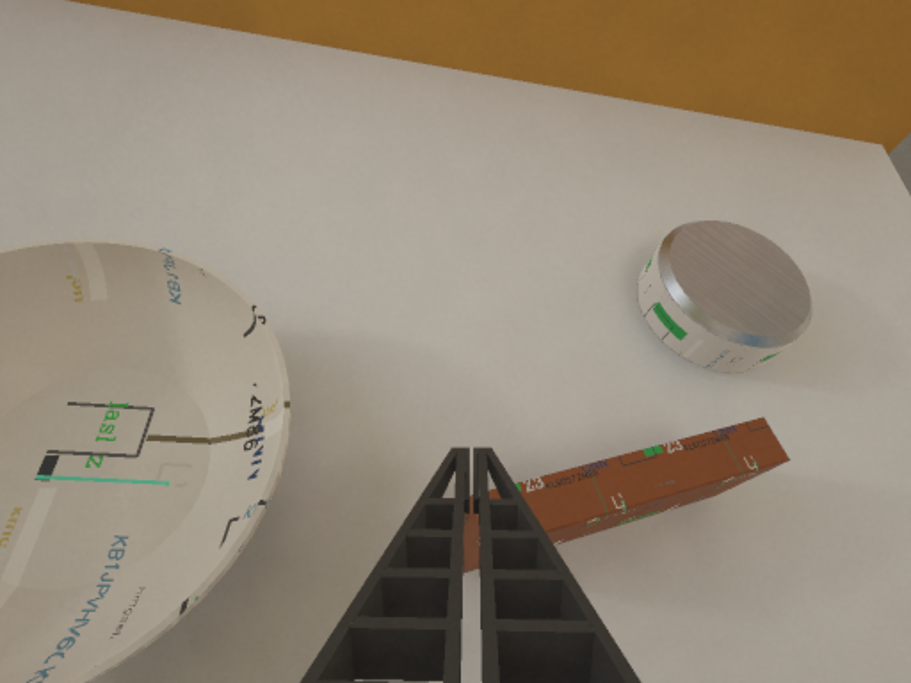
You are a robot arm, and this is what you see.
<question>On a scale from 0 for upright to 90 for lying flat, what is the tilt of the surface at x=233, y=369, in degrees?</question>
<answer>48</answer>
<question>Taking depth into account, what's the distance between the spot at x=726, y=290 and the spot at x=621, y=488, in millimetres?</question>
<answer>140</answer>
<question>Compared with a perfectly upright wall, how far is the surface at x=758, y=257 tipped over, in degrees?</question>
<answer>90</answer>
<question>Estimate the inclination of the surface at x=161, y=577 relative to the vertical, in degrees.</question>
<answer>53</answer>
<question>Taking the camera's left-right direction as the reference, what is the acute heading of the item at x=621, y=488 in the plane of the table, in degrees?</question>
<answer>17</answer>
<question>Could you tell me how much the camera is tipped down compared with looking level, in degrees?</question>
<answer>58</answer>
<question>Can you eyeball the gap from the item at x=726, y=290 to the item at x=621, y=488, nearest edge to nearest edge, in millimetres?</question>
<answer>52</answer>
